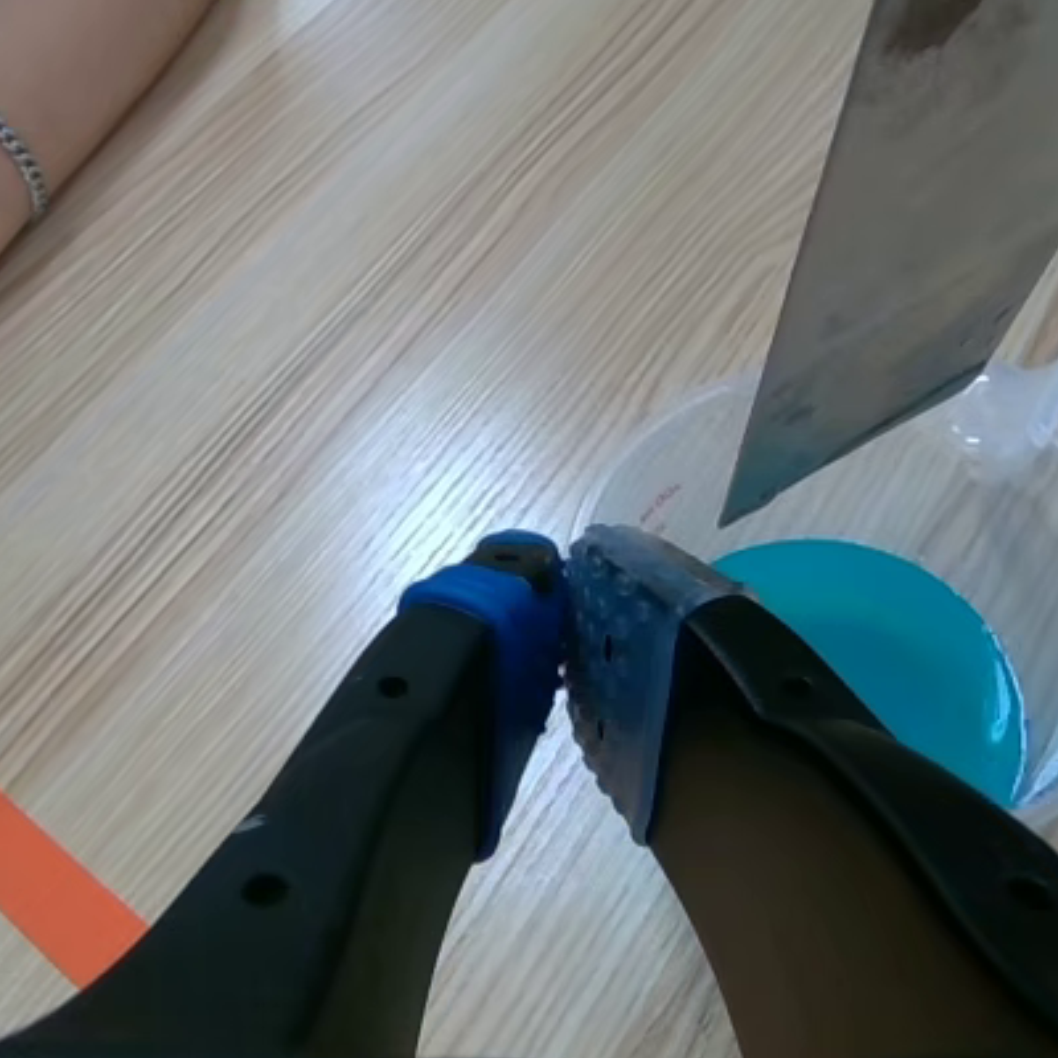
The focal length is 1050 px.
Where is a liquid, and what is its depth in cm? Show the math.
Location: (887, 625)
Endpoints: (793, 539), (1022, 755)
Size in the image = √((1022 − 793)² + (755 − 539)²) = 315 px
Physical size ≈ 6.3 cm
Distance from the camera = focal length × physical size / size in the image = 1050 × 6.3 / 315 = 21.0 cm
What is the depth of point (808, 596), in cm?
23.5
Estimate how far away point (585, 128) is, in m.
0.377
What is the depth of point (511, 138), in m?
0.380
